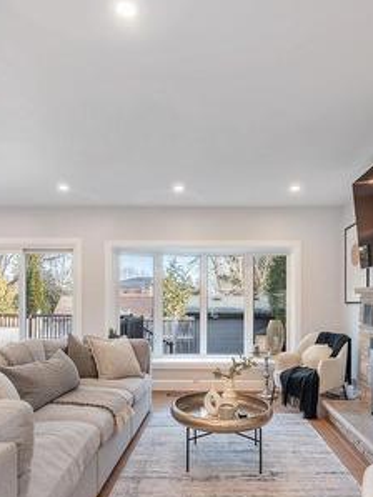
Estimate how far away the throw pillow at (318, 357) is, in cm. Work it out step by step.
Opposite edges: (302, 366), (326, 345)
True size ≈ 37.4 cm
Size in pixels = √((326 − 302)² + (366 − 345)²) = 32 px
Focal length ≈ 400 px
Depth = focal length × true size / size in pixels = 400 × 37.4 / 32 = 467.5 cm
